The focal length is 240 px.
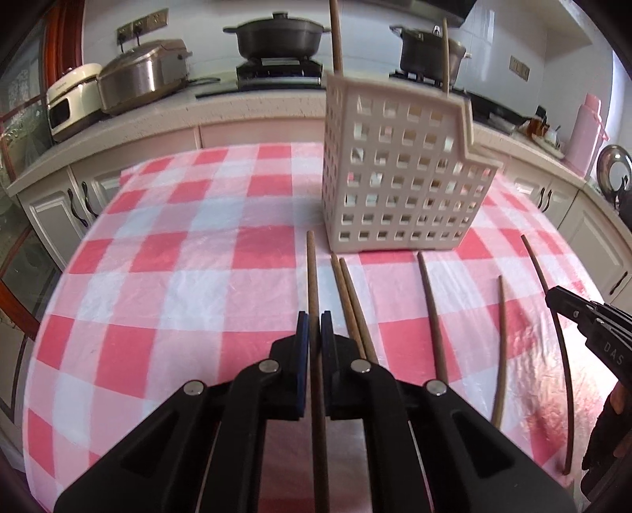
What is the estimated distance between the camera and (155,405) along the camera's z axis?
0.115 metres

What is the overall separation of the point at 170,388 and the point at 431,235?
9.91 inches

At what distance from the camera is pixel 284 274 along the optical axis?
0.201 m

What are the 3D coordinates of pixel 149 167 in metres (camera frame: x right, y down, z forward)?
(-0.311, -0.172, 0.357)

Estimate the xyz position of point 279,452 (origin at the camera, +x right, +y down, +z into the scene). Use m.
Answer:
(-0.021, 0.112, 0.108)

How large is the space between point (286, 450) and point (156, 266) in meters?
0.192

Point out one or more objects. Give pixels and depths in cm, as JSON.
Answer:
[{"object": "counter", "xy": [263, 106], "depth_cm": 34.2}, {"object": "basket", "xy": [403, 174], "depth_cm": 16.2}]

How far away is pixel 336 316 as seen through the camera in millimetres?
176

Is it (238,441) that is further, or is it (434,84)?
(434,84)

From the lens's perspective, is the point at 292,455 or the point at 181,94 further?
the point at 181,94

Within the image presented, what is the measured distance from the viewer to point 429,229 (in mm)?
206

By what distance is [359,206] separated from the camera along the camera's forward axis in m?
0.182

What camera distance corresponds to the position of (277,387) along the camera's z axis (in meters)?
0.069

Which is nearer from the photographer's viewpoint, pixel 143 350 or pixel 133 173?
pixel 143 350

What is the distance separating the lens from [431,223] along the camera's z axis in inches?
7.89

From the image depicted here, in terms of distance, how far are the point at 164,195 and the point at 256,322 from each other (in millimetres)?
244

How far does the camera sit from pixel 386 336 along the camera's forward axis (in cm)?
16.6

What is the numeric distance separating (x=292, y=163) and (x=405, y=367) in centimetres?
31.6
